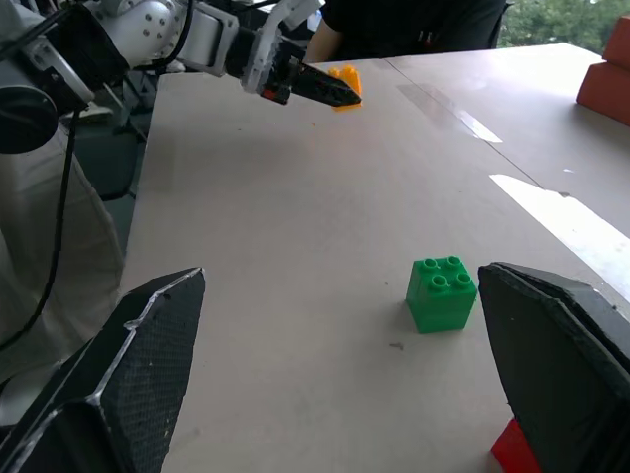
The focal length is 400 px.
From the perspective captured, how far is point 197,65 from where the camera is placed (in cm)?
39.2

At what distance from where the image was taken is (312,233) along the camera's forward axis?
333mm

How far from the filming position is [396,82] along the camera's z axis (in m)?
0.62

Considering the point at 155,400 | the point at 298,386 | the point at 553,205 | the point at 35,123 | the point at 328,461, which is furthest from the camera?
the point at 553,205

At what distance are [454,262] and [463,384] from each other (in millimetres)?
73

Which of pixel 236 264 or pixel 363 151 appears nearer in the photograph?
pixel 236 264

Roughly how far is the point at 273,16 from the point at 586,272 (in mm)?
349

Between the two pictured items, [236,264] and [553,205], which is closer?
[236,264]

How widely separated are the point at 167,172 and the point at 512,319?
1.278 feet

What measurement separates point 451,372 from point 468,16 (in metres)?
0.84

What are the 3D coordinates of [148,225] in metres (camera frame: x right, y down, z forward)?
(-0.146, -0.010, 0.342)

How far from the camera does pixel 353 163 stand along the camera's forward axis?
42.0 cm

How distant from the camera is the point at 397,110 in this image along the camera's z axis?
21.03 inches

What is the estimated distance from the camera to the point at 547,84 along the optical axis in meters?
0.61

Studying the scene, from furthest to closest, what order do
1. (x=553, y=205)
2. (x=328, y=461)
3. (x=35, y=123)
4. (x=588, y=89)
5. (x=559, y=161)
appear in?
(x=588, y=89) > (x=559, y=161) > (x=553, y=205) > (x=35, y=123) > (x=328, y=461)

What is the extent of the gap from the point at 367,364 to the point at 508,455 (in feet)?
0.27

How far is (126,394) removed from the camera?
0.200ft

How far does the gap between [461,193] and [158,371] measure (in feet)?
1.17

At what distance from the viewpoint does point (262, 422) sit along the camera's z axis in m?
0.21

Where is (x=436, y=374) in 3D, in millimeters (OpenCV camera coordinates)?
(71, 81, 231)

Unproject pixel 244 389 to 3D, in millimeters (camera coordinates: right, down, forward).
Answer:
(-40, 87, 224)

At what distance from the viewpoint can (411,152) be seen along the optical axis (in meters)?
0.44

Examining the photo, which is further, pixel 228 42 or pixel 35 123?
pixel 228 42
